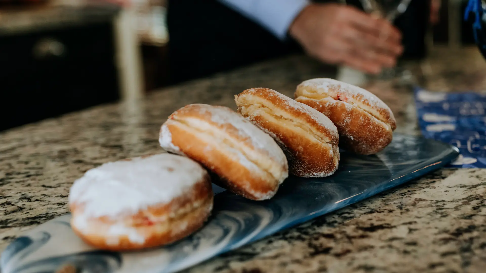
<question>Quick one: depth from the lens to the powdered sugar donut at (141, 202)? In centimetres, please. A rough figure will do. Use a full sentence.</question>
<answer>From where the picture was taken, the powdered sugar donut at (141, 202) is about 40 cm away.</answer>
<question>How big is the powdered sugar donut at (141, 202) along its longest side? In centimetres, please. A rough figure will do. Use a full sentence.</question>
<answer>The actual length of the powdered sugar donut at (141, 202) is close to 9 cm.</answer>
